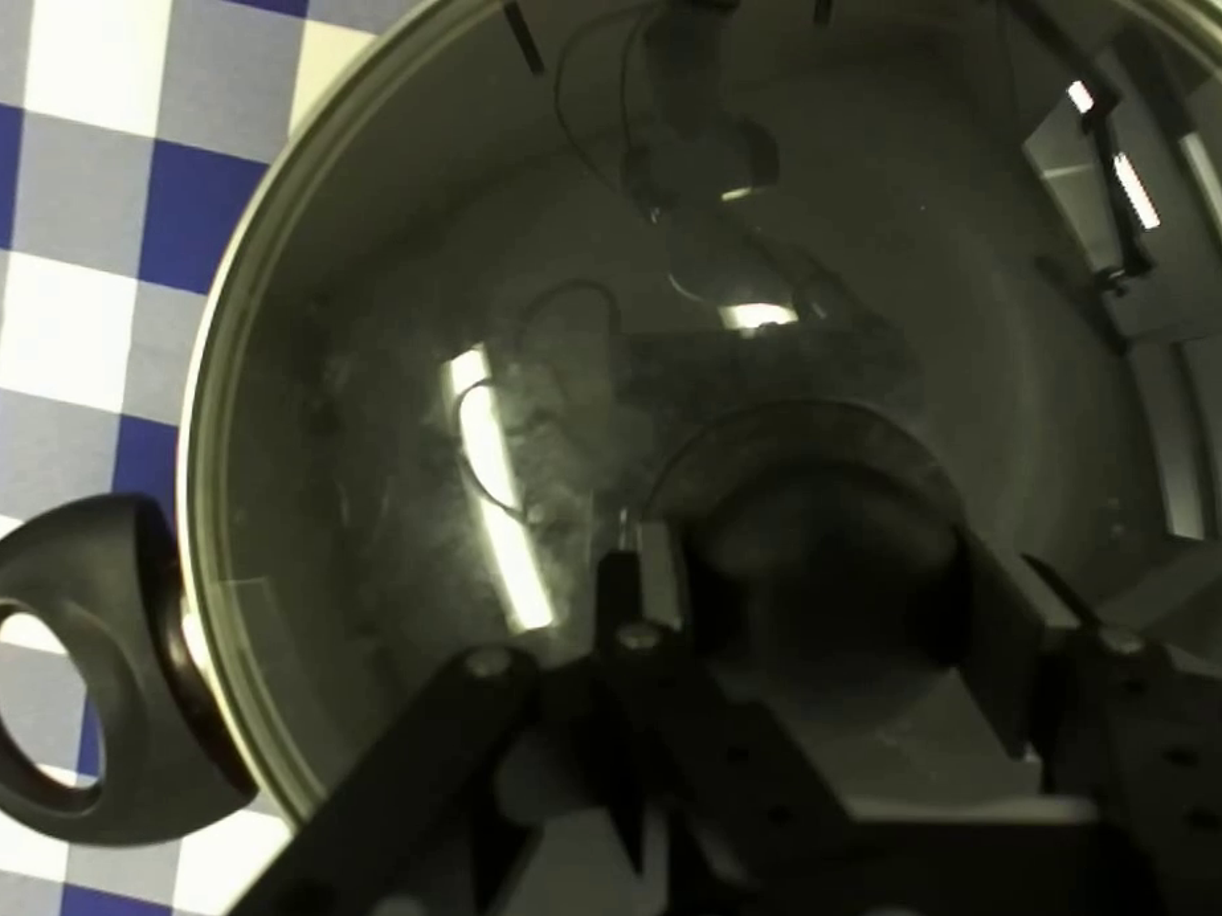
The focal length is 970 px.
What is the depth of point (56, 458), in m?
0.316
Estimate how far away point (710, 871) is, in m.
0.090
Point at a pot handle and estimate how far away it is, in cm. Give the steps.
Pixel: (81, 571)
Edge pixels: (22, 526), (125, 843)
Size in pixels = √((125 − 22)² + (843 − 526)²) = 333 px
True size ≈ 7.6 cm
Distance from the camera = focal length × true size ÷ size in pixels = 970 × 7.6 ÷ 333 = 22.1 cm
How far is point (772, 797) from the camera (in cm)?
9.1
